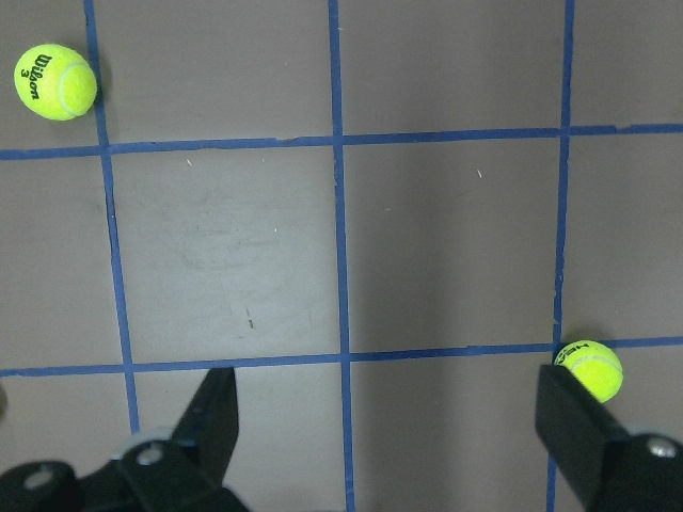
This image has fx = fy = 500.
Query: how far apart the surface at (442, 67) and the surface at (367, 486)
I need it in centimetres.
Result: 47.6 centimetres
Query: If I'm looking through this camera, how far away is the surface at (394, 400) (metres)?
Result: 0.569 metres
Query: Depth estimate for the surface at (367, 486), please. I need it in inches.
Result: 23.0 inches
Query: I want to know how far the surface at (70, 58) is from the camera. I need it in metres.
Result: 0.451 metres
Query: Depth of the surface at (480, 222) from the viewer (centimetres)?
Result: 53.9 centimetres
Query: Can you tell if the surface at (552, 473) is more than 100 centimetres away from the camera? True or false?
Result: false
